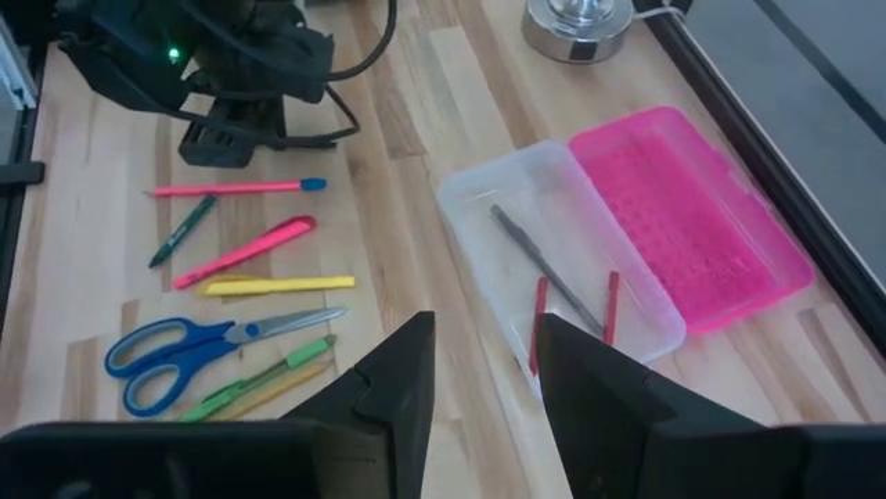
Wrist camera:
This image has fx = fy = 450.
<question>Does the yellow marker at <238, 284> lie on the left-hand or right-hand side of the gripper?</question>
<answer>Left</answer>
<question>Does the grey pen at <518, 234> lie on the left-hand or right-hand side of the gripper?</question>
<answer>Right</answer>
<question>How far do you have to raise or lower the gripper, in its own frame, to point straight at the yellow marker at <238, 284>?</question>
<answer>11.0 centimetres down</answer>
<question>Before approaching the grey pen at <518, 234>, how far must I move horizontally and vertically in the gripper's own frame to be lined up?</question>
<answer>5.9 centimetres right, 7.7 centimetres down</answer>
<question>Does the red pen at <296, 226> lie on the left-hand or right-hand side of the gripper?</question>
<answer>Left</answer>
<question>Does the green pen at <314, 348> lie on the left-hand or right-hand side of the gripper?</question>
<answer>Left</answer>
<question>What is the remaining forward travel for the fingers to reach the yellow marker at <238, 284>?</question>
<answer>26.7 centimetres</answer>
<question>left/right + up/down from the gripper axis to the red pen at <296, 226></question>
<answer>14.9 centimetres left, 7.0 centimetres down</answer>
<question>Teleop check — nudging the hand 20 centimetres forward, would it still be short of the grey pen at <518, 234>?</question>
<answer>Yes</answer>
